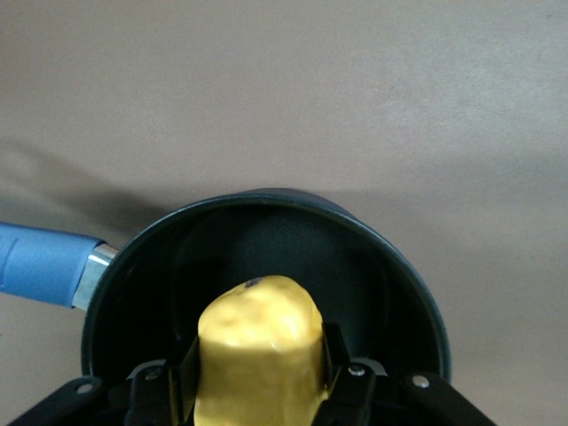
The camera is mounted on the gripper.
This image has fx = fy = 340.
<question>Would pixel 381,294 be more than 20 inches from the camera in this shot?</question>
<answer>Nope.</answer>
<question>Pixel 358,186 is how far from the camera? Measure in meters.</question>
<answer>I'd say 0.221 meters.</answer>
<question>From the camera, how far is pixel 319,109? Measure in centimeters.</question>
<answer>About 21.6 centimeters.</answer>
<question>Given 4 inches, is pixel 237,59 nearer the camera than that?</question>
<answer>Nope.</answer>
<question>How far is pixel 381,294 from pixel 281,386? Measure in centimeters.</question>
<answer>Approximately 11.6 centimeters.</answer>
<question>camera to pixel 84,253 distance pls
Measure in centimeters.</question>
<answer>Its depth is about 16.5 centimeters.</answer>
